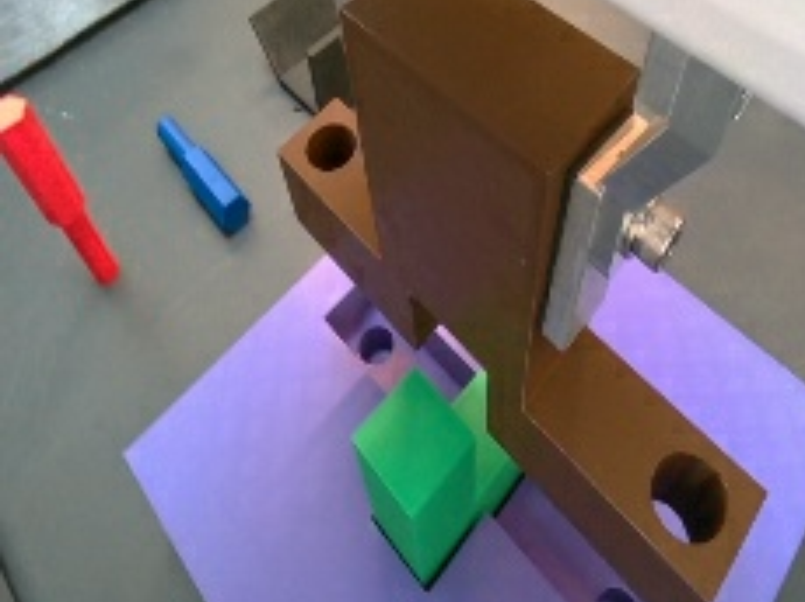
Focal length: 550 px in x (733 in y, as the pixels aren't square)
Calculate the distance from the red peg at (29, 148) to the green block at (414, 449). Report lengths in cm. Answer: About 25.7 centimetres.
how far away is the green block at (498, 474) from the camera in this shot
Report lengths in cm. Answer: About 22.7 centimetres from the camera.
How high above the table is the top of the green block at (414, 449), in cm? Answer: Its top is 10.8 centimetres up.
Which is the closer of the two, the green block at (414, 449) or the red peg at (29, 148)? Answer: Closer: the green block
